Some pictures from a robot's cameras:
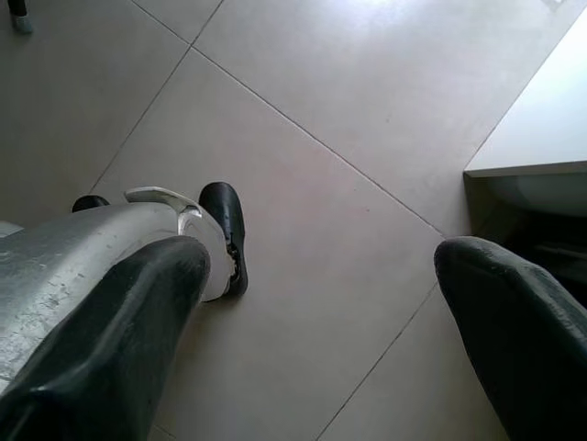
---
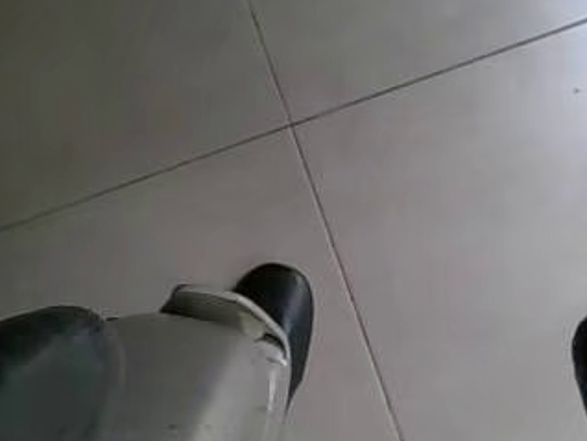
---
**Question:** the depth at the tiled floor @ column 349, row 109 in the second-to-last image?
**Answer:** 634 mm from the camera.

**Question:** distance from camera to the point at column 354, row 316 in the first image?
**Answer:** Maybe 667 mm.

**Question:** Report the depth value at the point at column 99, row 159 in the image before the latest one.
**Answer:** 632 mm, roughly.

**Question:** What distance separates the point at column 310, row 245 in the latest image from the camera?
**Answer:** Maybe 645 mm.

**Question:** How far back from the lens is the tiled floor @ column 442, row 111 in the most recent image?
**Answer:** I'd estimate 644 mm.

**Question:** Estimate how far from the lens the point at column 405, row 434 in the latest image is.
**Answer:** It's about 642 mm away.

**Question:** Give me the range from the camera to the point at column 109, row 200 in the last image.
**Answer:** Looks like 648 mm.

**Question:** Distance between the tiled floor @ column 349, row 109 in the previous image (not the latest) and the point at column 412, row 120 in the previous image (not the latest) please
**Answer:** I get 111 mm.

